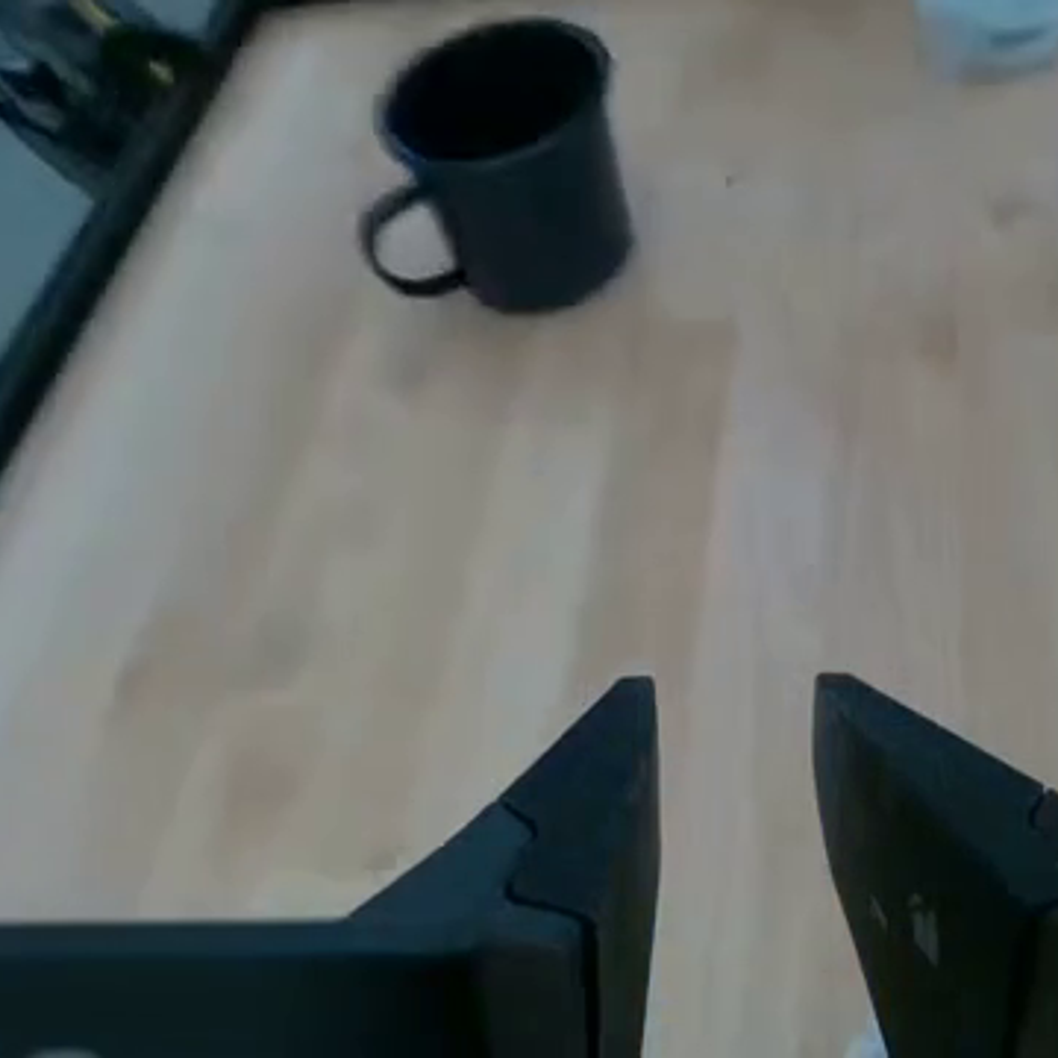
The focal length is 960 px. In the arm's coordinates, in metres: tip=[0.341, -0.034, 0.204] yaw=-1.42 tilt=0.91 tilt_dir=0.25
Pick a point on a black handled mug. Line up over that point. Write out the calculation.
Black handled mug: pixel (492, 116)
Spot straight below the gripper: (770, 971)
Offset right in the image ≈ -0.097 m
Offset up in the image ≈ 0.352 m
Image right, in the arm's axes = (cos(yaw), sin(yaw)) = (cos(-1.42), sin(-1.42)) = (0.150, -0.989)
Image up, in the arm's axes = (-sin(yaw), cos(yaw)) = (0.989, 0.150)
Move = offset right × image right + offset up × image up = -0.097 × (0.150, -0.989) + 0.352 × (0.989, 0.150) = (0.334, 0.149) m
New position = tip + move = (0.341, -0.034) + (0.334, 0.149) = (0.675, 0.115) m
Length of the move = √(0.334² + 0.149²) = 0.366 m
Already lined up (within 0.02 m)? 0.366 ≥ 0.02, so no
